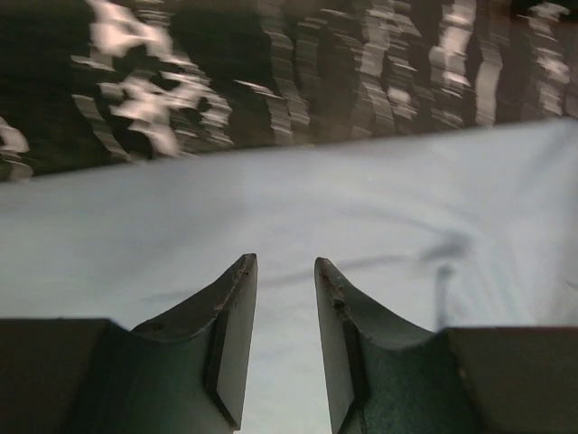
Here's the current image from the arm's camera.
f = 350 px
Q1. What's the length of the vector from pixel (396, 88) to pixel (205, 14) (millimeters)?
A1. Best guess: 131 mm.

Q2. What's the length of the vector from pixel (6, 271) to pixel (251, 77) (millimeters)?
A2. Best guess: 152 mm.

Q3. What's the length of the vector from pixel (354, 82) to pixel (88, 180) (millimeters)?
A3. Best guess: 161 mm.

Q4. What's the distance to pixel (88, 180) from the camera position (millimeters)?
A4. It's about 167 mm away.

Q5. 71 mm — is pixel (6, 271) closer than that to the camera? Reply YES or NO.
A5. NO

